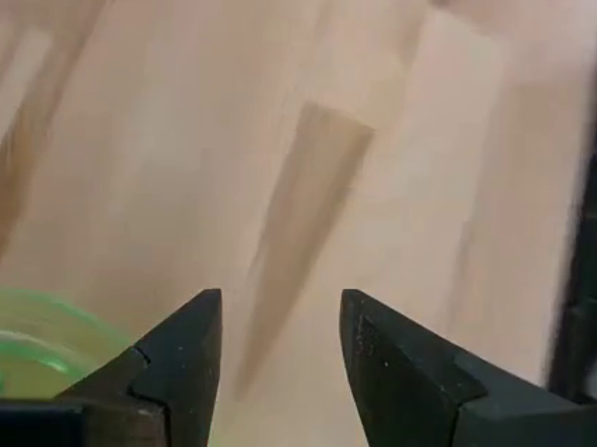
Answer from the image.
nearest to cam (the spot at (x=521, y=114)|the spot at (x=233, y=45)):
the spot at (x=233, y=45)
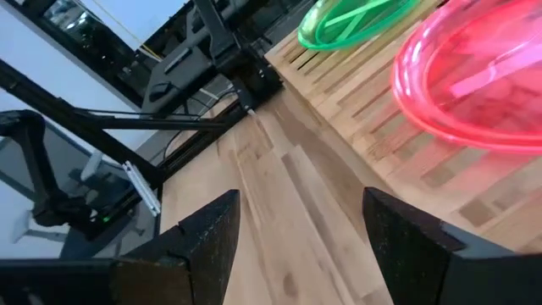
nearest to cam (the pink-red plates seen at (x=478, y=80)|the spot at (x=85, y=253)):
the pink-red plates seen at (x=478, y=80)
